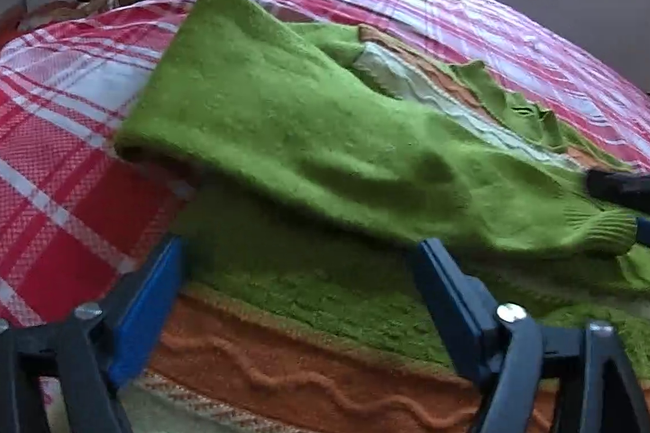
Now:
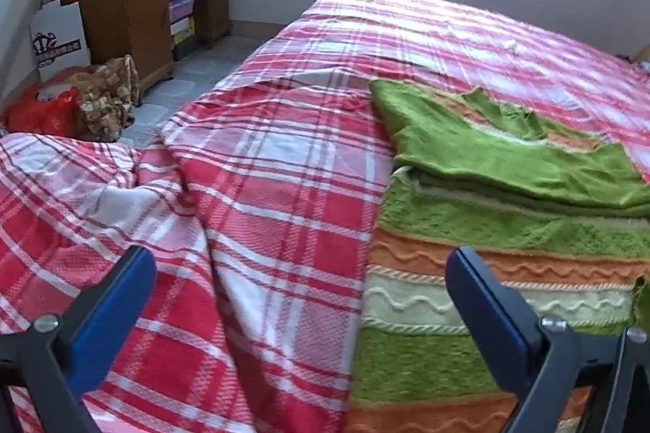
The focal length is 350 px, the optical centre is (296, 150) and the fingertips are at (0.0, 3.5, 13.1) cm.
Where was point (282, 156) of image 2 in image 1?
[96, 94]
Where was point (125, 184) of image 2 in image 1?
out of view
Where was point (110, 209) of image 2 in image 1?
out of view
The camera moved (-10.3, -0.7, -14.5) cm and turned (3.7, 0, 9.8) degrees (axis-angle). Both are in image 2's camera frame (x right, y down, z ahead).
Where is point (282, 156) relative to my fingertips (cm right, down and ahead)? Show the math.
Match in image 1: (96, 94)
Lens distortion: too large to triangulate
Depth by eye ≈ 31.8 cm
Right of the camera = (x − centre x) × depth / focal length = (282 − 296) × 31.8 / 350 = -1.3 cm
Down from the camera = (y − centre y) × depth / focal length = (156 − 150) × 31.8 / 350 = 0.5 cm
Offset = (right, down, depth) − fingertips = (-1.3, 0.5, 31.8) − (0.0, 3.5, 13.1) = (-1.3, -3.0, 18.7) cm
Is that point where the fingertips would close? no
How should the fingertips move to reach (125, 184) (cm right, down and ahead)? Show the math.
Match in image 1: out of view, so can't triangulate
Depth by eye ≈ 26.2 cm
Right of the camera ≈ -14.0 cm
Down from the camera ≈ 2.8 cm
Offset = (right, down, depth) − fingertips = (-14.0, 2.8, 26.2) − (0.0, 3.5, 13.1) = (-14.0, -0.7, 13.1) cm
Is that point where the fingertips would close? no
